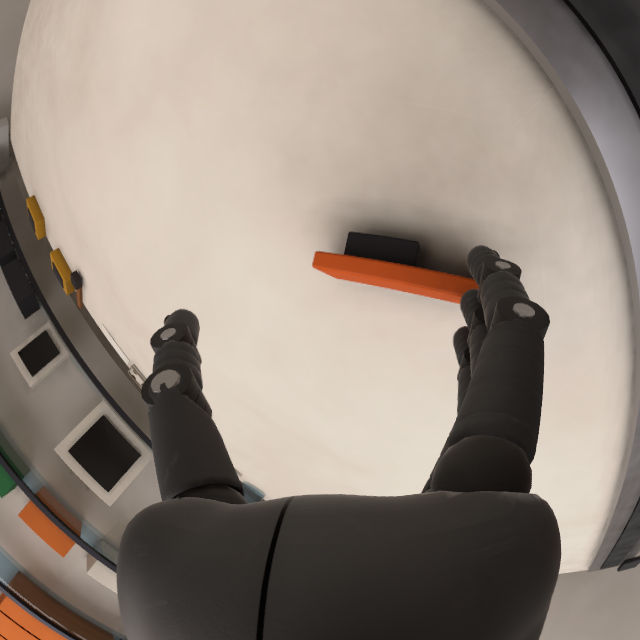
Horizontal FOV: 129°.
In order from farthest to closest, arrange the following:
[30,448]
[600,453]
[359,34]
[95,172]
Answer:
[30,448] → [95,172] → [600,453] → [359,34]

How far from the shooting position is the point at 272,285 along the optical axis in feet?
0.909

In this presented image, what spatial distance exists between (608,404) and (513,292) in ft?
0.835

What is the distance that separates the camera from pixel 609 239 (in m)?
0.115

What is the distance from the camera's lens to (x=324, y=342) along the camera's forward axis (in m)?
0.289

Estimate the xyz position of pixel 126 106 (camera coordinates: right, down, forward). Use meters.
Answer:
(-0.237, -0.261, 0.221)

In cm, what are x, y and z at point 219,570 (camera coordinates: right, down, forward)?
(-1.2, 3.0, 2.3)

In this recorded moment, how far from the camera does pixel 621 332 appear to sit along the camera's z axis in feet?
0.446

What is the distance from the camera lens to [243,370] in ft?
1.296

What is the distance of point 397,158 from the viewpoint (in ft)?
0.535

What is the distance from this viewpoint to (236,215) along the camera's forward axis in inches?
9.77

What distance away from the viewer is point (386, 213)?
0.620ft

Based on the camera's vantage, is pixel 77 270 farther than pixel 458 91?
Yes

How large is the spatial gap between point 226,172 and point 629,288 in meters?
0.348

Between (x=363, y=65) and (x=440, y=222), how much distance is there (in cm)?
12.1

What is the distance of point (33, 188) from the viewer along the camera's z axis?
51.8 centimetres

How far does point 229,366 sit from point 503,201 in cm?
39.3

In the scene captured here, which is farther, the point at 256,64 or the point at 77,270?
the point at 77,270

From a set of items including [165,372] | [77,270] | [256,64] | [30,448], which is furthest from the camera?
[30,448]

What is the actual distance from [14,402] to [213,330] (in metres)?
1.169

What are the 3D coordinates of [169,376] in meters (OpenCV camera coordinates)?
(-0.053, 0.020, 0.089)

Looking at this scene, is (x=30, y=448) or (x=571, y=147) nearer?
(x=571, y=147)

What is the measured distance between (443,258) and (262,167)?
160mm
